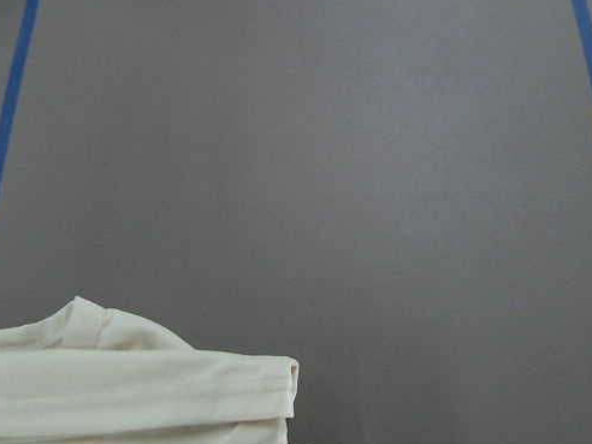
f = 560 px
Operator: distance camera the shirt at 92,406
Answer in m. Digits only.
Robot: 0.306
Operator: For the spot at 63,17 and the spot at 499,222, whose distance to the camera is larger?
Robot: spot at 63,17
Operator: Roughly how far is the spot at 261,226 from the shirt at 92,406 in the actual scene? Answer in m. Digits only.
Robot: 0.136
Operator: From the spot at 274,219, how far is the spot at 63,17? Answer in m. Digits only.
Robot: 0.231
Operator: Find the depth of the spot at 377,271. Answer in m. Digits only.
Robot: 0.326
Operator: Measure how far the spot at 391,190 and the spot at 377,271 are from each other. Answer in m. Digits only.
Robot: 0.053
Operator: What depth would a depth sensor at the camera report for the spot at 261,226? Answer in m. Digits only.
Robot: 0.339
